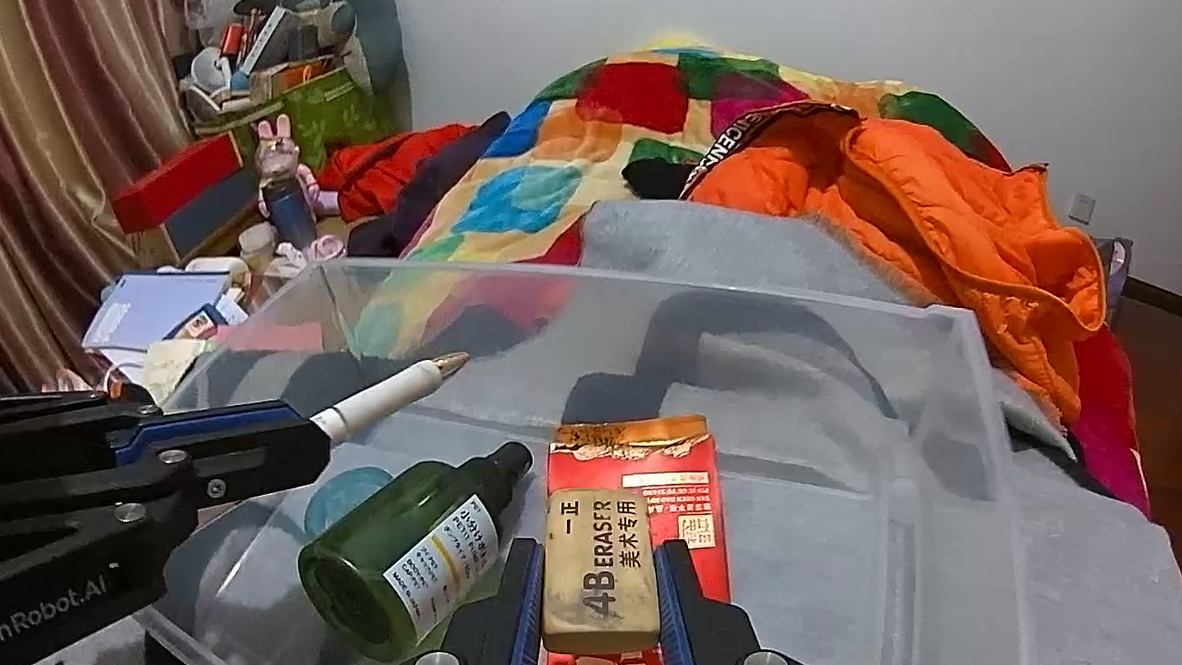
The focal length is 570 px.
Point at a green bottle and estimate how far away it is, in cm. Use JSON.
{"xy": [410, 544], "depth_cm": 14.5}
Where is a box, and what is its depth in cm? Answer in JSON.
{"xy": [963, 396], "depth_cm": 13.5}
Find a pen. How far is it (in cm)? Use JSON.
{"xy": [389, 386], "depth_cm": 17.2}
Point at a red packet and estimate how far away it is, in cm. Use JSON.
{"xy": [635, 471], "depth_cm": 17.9}
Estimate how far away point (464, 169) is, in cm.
85.1
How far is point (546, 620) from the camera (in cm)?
10.6
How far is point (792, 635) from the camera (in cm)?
16.1
